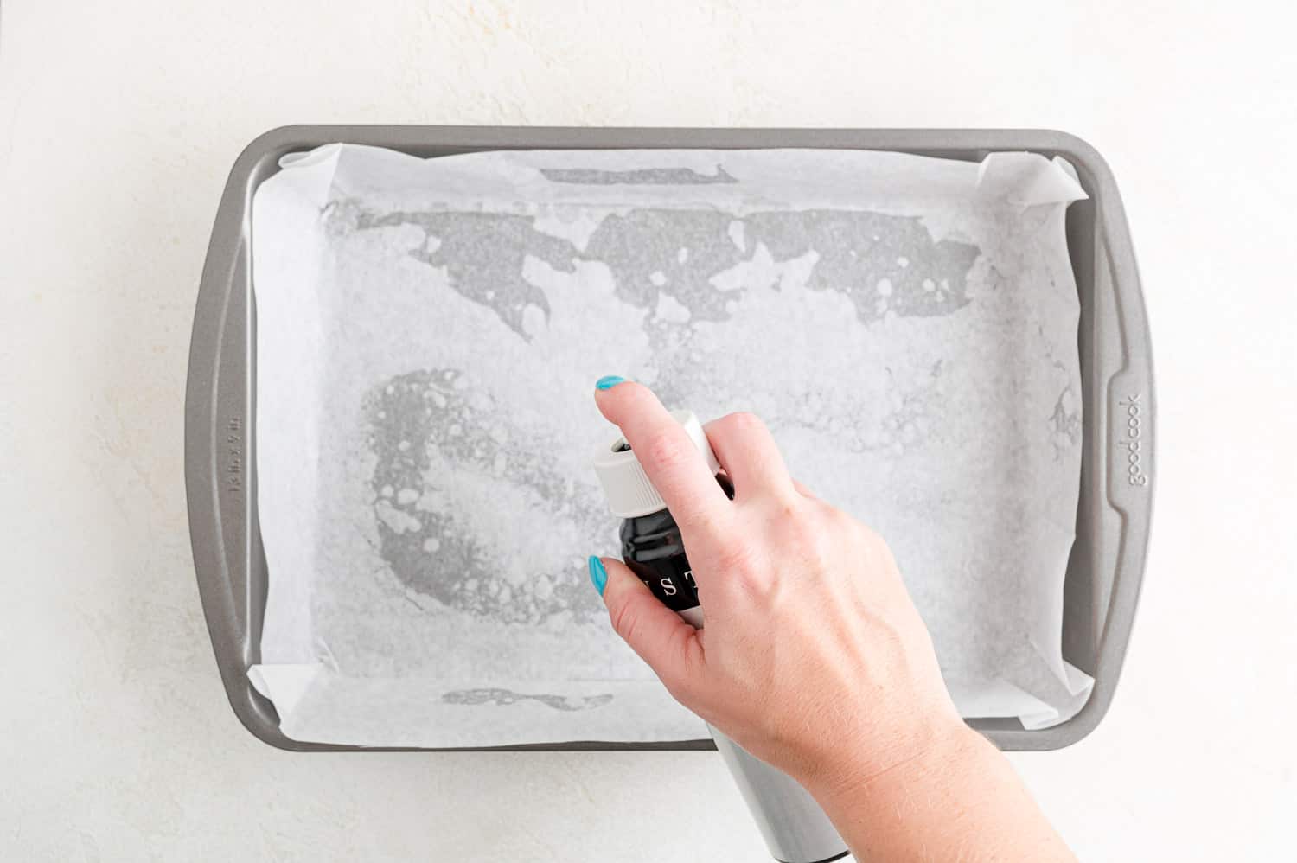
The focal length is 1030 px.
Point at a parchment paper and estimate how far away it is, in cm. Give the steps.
Pixel: (697, 314)
Opposite edges: (262, 463), (1073, 353)
Span in pixels = √((1073 - 262)² + (463 - 353)²) = 818 px
True span ≈ 36.4 cm
Distance from the camera = focal length · true span / span in pixels = 1030 · 36.4 / 818 = 45.8 cm
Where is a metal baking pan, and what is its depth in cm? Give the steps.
Pixel: (1102, 399)
Opposite edges: (192, 391), (1149, 406)
Span in pixels = √((1149 - 192)² + (406 - 391)²) = 957 px
True span ≈ 38.8 cm
Distance from the camera = focal length · true span / span in pixels = 1030 · 38.8 / 957 = 41.8 cm
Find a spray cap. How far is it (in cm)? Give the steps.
Pixel: (633, 476)
Opposite edges: (604, 495), (703, 431)
Span in pixels = √((703 - 604)² + (495 - 431)²) = 118 px
True span ≈ 3.6 cm
Distance from the camera = focal length · true span / span in pixels = 1030 · 3.6 / 118 = 31.4 cm
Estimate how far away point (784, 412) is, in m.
0.459
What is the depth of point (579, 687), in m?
0.450
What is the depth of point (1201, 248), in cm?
46.9
